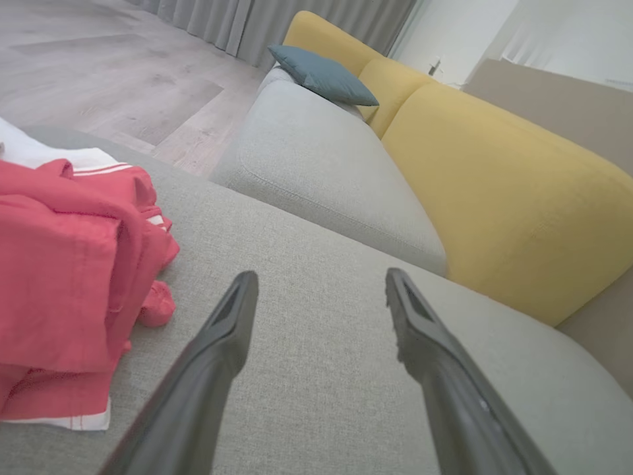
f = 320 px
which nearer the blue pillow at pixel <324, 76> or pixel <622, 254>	pixel <622, 254>
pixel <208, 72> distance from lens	233 centimeters
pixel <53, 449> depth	16 centimeters
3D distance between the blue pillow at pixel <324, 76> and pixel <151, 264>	163 centimeters
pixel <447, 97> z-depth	124 centimeters
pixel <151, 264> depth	17 centimeters
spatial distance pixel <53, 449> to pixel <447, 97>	141 centimeters
